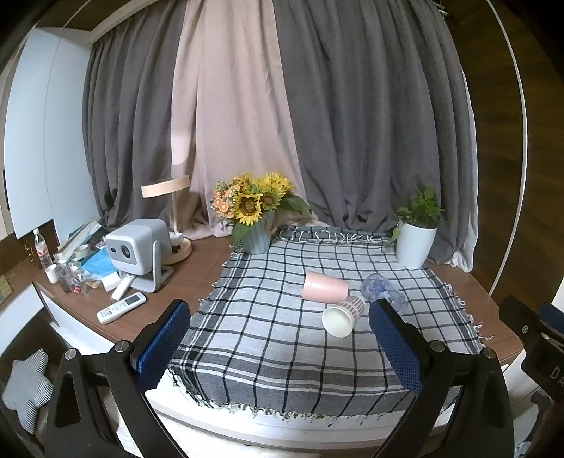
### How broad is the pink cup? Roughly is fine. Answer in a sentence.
Side to side, the width of the pink cup is about 7 cm.

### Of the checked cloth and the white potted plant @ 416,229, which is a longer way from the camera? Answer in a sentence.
Of the checked cloth and the white potted plant @ 416,229, the one farther from the camera is the white potted plant.

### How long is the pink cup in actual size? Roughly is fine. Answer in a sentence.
In real life, the pink cup is about 11 cm long.

